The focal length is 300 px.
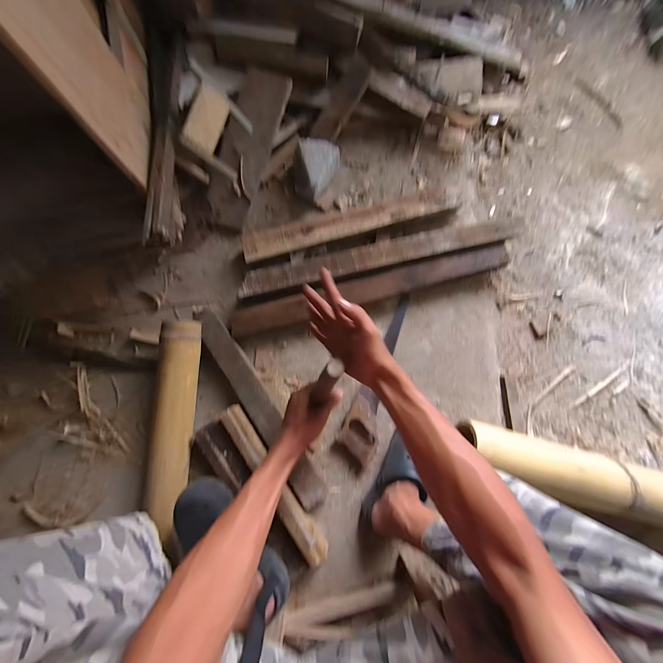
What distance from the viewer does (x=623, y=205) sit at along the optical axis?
870 millimetres

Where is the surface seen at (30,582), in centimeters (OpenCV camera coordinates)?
(-29.7, 24.8, 29.3)

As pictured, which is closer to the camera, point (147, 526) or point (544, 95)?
point (147, 526)

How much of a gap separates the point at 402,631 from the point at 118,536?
38.8cm

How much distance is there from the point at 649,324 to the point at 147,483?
4.311 ft

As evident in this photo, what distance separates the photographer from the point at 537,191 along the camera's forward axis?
87.2 centimetres

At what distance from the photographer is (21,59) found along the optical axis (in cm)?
37.2

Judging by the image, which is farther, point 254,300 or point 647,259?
point 647,259

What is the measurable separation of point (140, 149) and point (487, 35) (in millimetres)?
1079

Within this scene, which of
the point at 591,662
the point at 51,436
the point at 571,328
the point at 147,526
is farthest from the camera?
the point at 571,328

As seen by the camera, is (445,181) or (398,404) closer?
(398,404)

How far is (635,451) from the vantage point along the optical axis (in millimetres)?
750

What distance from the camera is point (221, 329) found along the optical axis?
69.3 centimetres

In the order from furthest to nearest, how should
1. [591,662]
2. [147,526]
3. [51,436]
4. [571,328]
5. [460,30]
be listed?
[460,30] → [571,328] → [51,436] → [147,526] → [591,662]

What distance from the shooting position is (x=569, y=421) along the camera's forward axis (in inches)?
29.75

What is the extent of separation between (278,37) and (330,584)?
1.356 metres

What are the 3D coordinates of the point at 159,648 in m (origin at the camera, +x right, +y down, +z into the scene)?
(-0.148, 0.274, 0.256)

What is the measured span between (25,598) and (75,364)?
54.2cm

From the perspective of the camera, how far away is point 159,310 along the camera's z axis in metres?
0.744

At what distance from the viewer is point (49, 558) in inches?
13.16

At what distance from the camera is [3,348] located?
2.248 feet

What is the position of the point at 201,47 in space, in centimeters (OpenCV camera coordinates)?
(-34.8, -75.7, 79.0)

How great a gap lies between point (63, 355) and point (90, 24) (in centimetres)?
65.9
